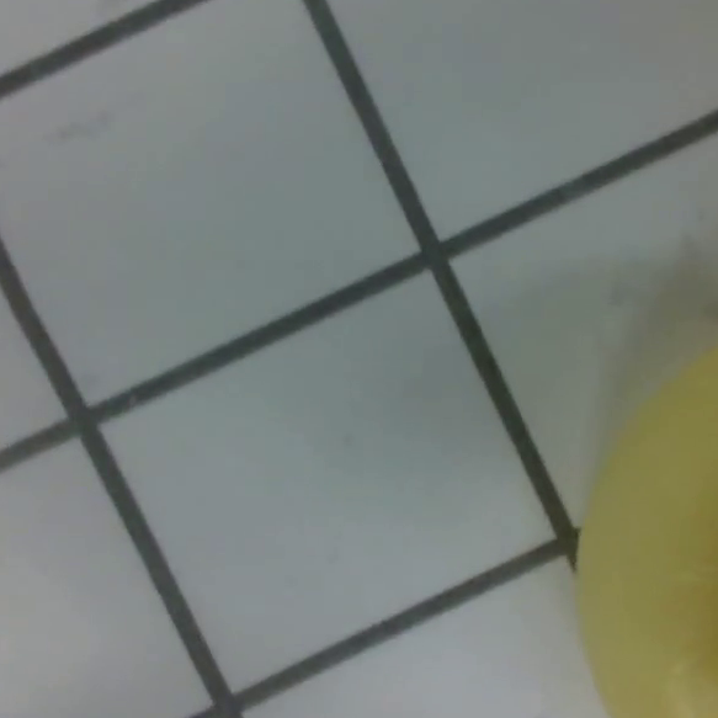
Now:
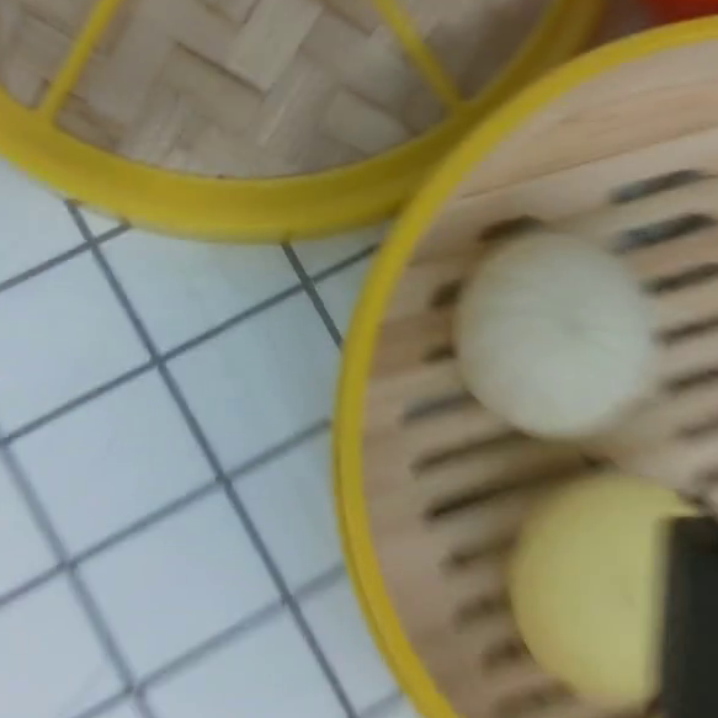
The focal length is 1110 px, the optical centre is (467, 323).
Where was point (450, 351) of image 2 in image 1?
out of view
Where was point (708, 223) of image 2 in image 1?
out of view
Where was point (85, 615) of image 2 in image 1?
out of view
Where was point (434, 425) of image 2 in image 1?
out of view
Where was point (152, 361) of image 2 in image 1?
out of view
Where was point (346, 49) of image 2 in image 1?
out of view
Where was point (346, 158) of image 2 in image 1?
out of view
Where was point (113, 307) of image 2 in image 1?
out of view
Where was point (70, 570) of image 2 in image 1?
out of view
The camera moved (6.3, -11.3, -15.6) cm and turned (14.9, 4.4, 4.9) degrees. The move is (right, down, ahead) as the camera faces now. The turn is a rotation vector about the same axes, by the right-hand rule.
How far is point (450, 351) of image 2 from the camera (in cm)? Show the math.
In image 1: out of view, so can't triangulate
Depth by eye ≈ 28.3 cm
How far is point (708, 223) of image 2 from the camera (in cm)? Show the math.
In image 1: out of view, so can't triangulate
Depth by eye ≈ 31.1 cm
